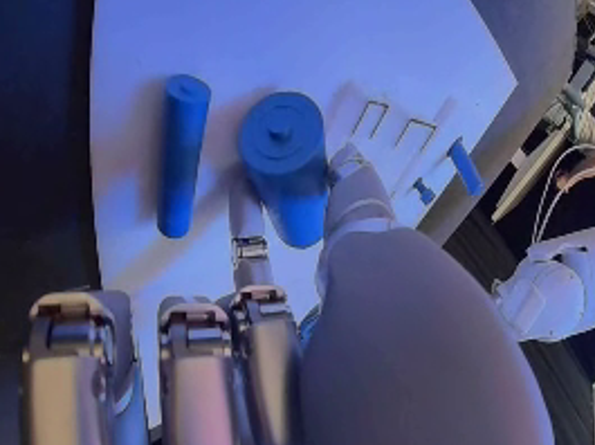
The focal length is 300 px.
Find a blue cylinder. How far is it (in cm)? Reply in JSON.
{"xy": [187, 100], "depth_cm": 7.6}
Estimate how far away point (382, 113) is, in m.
0.141
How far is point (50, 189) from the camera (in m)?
0.077
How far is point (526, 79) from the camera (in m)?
0.294
